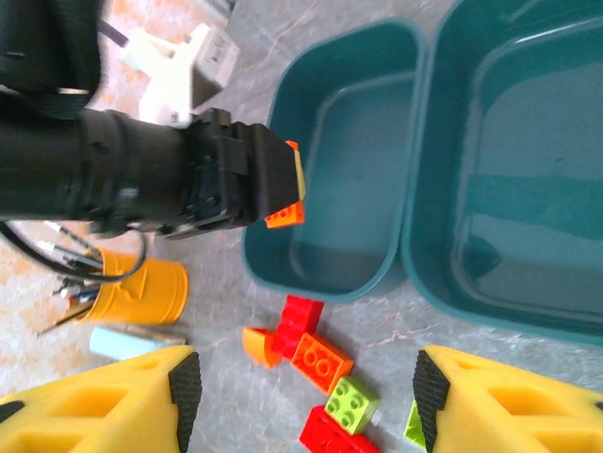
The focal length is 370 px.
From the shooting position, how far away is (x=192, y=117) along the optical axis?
0.21m

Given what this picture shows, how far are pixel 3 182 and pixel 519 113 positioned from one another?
0.33m

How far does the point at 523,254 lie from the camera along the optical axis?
25.7 cm

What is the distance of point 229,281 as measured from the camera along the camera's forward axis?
45.5cm

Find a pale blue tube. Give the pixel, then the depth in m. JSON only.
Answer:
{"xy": [127, 342], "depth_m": 0.461}

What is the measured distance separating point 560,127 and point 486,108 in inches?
2.25

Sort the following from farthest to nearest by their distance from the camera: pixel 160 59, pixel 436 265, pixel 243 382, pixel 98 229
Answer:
pixel 243 382, pixel 436 265, pixel 160 59, pixel 98 229

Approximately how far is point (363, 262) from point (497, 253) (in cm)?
11.2

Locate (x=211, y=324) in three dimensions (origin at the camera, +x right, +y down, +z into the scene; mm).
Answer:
(-116, 124, 455)

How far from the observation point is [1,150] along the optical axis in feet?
0.46

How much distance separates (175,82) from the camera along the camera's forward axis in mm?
213

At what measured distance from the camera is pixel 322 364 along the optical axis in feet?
1.05

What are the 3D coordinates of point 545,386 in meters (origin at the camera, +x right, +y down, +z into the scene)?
(0.045, 0.031, 0.069)

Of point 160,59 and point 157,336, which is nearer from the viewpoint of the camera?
point 160,59

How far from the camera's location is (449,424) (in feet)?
0.24

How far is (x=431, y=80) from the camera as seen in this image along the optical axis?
268mm

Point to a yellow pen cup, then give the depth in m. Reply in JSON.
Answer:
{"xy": [141, 293], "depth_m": 0.448}

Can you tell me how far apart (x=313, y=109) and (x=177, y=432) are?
38.2 centimetres
